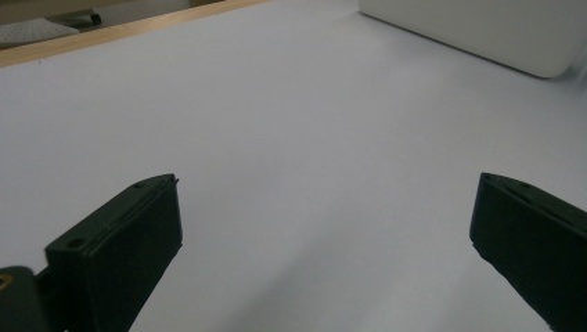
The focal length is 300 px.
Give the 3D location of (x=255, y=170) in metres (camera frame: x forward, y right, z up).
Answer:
(0.204, -0.025, -0.004)

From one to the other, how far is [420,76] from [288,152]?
0.184 metres

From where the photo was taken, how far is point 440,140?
0.782 ft

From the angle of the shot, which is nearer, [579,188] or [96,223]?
[96,223]

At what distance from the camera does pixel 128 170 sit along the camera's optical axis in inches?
7.78

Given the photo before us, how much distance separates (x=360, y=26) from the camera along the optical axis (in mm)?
396

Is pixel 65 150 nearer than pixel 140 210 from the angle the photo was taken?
No

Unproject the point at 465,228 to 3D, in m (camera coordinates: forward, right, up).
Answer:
(0.180, 0.105, -0.038)

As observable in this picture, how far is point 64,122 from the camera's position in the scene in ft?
0.753

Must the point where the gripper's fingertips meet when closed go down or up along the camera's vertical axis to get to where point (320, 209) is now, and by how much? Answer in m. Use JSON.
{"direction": "down", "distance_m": 0.020}

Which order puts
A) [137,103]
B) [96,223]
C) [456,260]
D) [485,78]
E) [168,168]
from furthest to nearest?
1. [485,78]
2. [137,103]
3. [168,168]
4. [456,260]
5. [96,223]

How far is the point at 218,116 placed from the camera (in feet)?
0.799

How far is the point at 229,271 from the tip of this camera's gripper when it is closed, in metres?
0.076

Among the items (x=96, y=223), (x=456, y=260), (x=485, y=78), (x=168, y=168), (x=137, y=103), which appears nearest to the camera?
(x=96, y=223)

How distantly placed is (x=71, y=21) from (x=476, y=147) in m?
1.986

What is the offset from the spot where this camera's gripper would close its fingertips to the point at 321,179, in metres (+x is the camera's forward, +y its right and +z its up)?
(0.090, 0.009, -0.003)

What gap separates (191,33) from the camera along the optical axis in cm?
35.5

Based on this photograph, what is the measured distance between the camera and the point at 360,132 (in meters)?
0.240

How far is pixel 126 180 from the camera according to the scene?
192 mm

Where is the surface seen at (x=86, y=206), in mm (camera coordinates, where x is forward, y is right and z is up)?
(176, -122, -25)

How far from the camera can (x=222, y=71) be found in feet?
0.973

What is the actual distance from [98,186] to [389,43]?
1.111 ft

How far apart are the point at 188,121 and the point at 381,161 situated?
0.152 meters

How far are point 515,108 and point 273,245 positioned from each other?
265mm

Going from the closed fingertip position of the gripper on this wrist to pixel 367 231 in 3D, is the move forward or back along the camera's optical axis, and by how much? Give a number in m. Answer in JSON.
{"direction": "forward", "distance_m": 0.062}

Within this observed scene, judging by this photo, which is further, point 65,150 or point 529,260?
point 65,150

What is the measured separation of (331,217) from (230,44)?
249 millimetres
